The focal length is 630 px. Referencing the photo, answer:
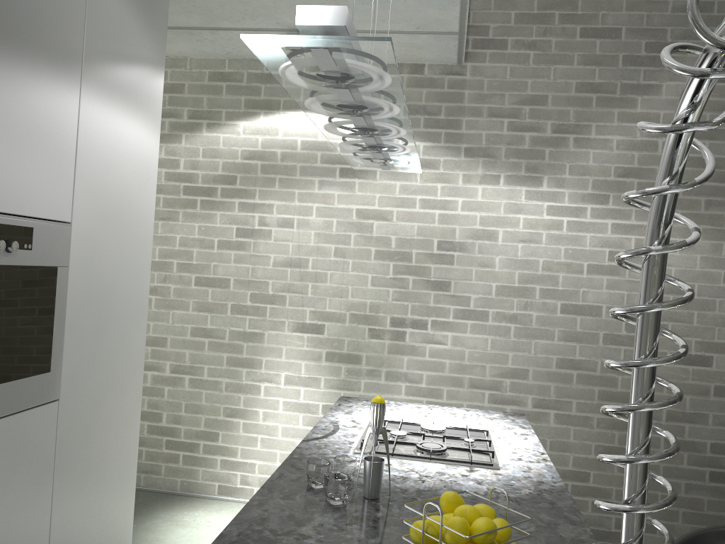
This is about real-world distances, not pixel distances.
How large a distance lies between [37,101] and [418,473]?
1.84 m

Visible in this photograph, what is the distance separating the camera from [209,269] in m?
4.29

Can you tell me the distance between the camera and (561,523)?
65.7 inches

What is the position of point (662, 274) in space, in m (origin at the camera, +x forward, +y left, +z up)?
(0.27, -0.13, 0.00)

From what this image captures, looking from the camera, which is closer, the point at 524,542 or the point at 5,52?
the point at 524,542

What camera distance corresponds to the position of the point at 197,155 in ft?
14.1

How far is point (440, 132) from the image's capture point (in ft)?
13.4

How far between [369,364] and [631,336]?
1.66 meters

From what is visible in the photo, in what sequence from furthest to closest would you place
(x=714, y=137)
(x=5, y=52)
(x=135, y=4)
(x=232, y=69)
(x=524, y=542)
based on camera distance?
1. (x=232, y=69)
2. (x=714, y=137)
3. (x=135, y=4)
4. (x=5, y=52)
5. (x=524, y=542)

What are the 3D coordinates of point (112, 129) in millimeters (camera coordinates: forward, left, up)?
(2730, 1088, 620)

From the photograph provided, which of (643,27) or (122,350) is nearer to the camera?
(122,350)

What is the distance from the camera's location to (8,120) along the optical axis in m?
2.09

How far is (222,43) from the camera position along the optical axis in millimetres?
4013

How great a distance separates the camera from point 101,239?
271 cm

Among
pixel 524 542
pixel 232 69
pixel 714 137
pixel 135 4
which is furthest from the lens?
pixel 232 69

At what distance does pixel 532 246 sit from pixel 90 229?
2612 millimetres

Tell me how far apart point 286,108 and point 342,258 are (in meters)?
1.08

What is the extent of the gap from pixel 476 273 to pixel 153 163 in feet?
6.82

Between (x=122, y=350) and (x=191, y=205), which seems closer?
(x=122, y=350)

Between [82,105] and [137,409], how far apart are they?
149 centimetres

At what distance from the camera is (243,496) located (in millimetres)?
4241

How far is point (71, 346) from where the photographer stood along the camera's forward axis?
2545mm

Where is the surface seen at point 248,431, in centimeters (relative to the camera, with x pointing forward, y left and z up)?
(424, 77, -108)
